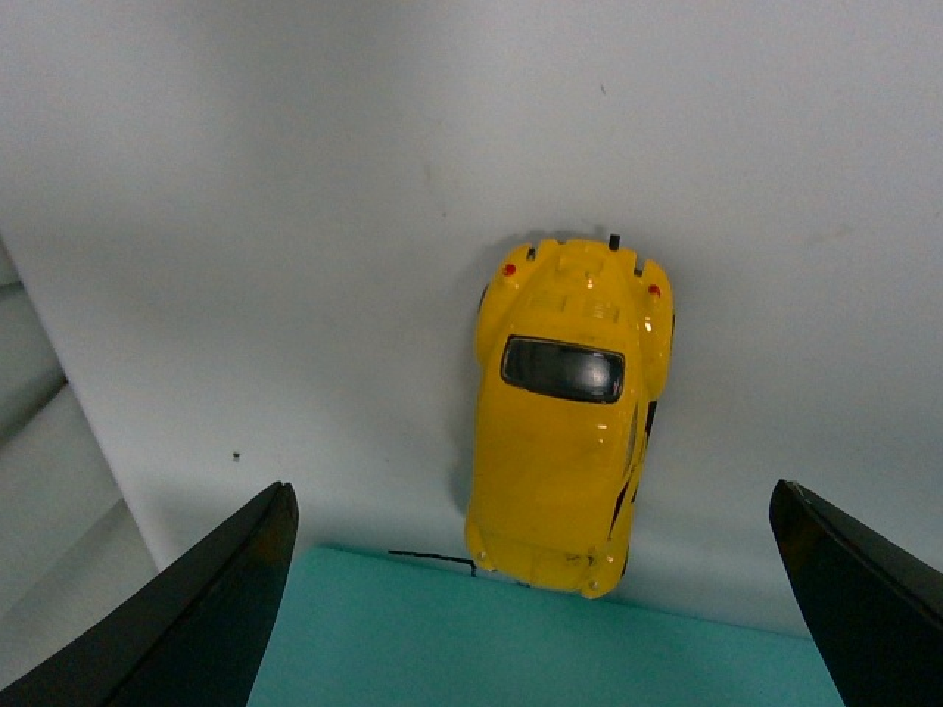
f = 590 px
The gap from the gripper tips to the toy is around 3.3cm.
